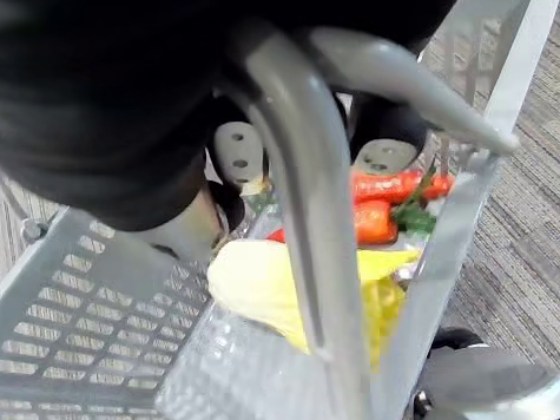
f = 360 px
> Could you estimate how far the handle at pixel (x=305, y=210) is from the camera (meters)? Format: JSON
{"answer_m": 0.06}
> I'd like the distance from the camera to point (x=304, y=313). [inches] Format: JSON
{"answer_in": 3}
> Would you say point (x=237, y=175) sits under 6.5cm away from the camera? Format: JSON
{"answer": false}
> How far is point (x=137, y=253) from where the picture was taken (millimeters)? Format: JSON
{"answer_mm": 286}
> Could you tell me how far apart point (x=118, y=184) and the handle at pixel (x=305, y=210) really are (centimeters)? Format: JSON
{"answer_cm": 4}
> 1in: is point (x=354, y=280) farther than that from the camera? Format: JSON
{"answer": true}
